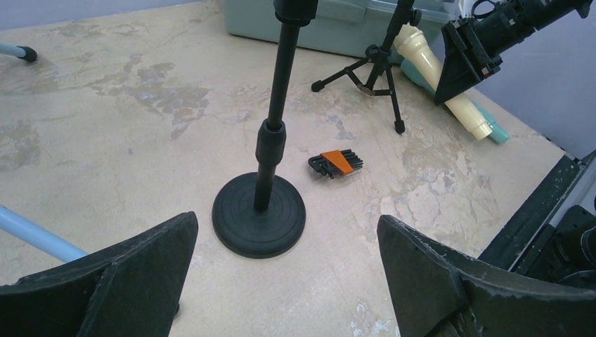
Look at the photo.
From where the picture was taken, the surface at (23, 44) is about 46.7 cm away.
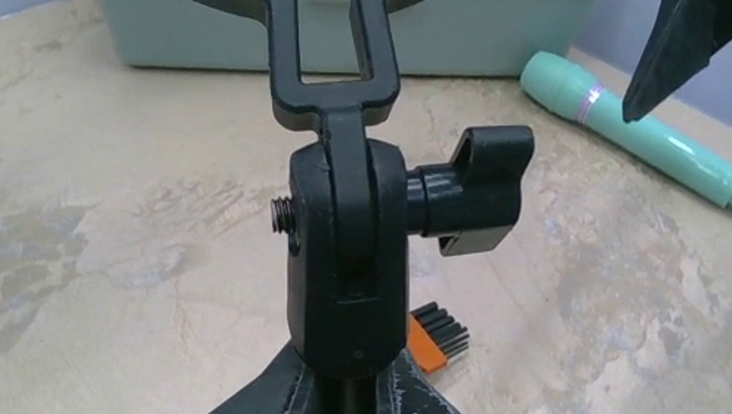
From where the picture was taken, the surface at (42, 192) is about 44.2 cm away.
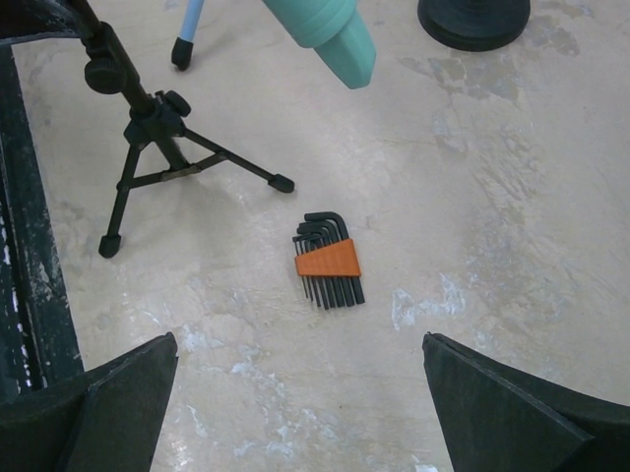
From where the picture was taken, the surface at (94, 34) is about 23.0 cm away.
